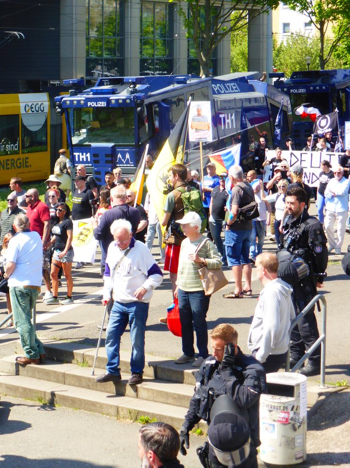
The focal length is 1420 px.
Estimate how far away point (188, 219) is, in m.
14.675
